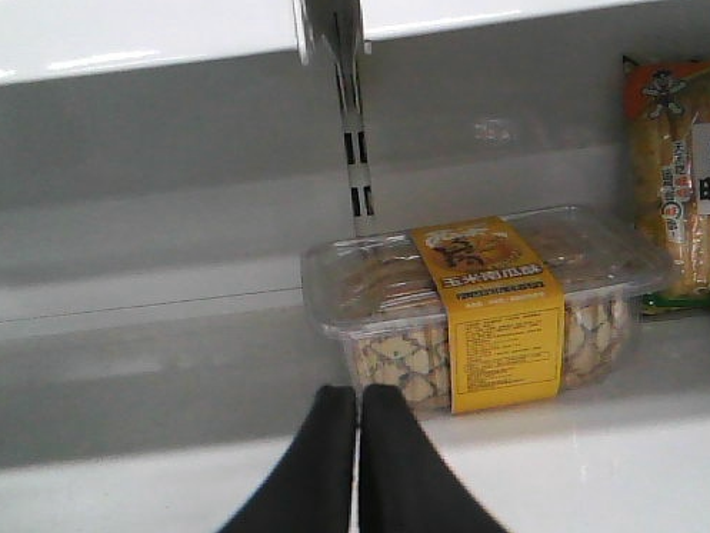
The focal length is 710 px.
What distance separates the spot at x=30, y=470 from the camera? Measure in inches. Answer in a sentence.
The spot at x=30, y=470 appears at a camera distance of 19.5 inches.
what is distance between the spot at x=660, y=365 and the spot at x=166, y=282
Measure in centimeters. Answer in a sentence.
The 3D distance between the spot at x=660, y=365 and the spot at x=166, y=282 comes to 42.9 centimeters.
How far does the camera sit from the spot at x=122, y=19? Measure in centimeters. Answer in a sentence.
From the viewpoint of this photo, the spot at x=122, y=19 is 23.7 centimeters away.
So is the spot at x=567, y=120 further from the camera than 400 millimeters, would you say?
Yes.
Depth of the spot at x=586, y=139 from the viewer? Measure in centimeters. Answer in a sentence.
The spot at x=586, y=139 appears at a camera distance of 60.4 centimeters.
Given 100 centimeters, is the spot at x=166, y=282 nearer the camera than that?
Yes.
